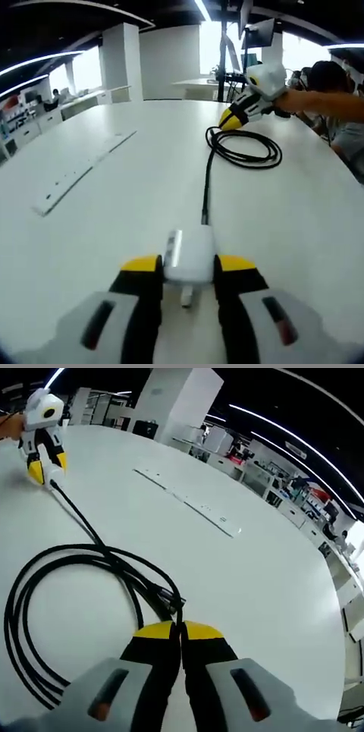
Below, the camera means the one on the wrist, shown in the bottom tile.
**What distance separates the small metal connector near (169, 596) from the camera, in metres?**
0.149 m from the camera.

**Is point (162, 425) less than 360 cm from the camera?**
Yes.

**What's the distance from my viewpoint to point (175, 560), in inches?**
It's about 7.6 in away.

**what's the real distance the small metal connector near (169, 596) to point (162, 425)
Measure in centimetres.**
That's roughly 304.1 cm.

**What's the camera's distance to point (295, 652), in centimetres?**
It's 14.8 cm away.

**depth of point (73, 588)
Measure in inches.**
It's 4.6 in away.

